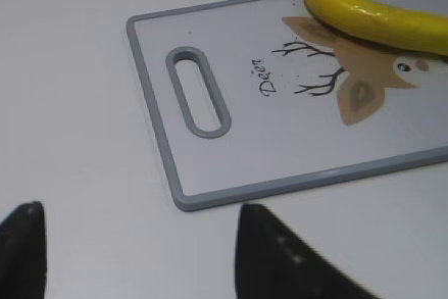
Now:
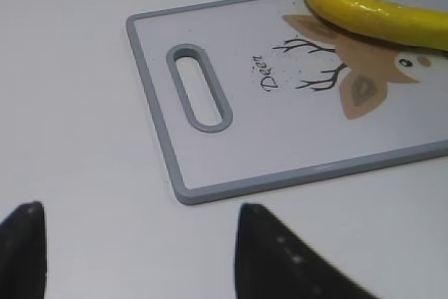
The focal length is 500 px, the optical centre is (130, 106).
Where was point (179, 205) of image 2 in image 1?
[177, 211]
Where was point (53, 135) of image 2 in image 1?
[53, 139]
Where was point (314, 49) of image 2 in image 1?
[313, 52]
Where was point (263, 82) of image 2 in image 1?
[262, 86]
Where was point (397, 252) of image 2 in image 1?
[392, 260]
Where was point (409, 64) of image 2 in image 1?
[408, 69]
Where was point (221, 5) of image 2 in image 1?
[221, 6]
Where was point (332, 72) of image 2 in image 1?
[330, 77]
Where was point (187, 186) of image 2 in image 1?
[185, 192]
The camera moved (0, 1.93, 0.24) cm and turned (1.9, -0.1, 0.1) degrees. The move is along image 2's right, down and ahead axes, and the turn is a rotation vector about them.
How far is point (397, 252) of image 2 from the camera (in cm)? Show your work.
In image 1: (392, 260)
Lens distortion: small
Without the rotation = (392, 260) rotated by (-1.9, 0.1, -0.1) degrees = (396, 278)
Shift in y = 278 - 252 = 26 px
Pixels from centre = 278 - 106 = 172 px
Depth = (focal length × move down - pixels from centre × move ahead) / shift = (500 × 1.93 - 172 × 0.24) / 26 = (965 - 41.28) / 26 = 923.72 / 26 = 35.5 cm
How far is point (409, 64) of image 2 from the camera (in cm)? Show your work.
In image 1: (408, 69)
Lens distortion: small
Without the rotation = (408, 69) rotated by (-1.9, 0.1, -0.1) degrees = (409, 85)
Shift in y = 85 - 64 = 21 px
Pixels from centre = 85 - 106 = -21 px
Depth = (focal length × move down - pixels from centre × move ahead) / shift = (500 × 1.93 - (-21) × 0.24) / 21 = (965 - (-5.04)) / 21 = 970.04 / 21 = 46.2 cm
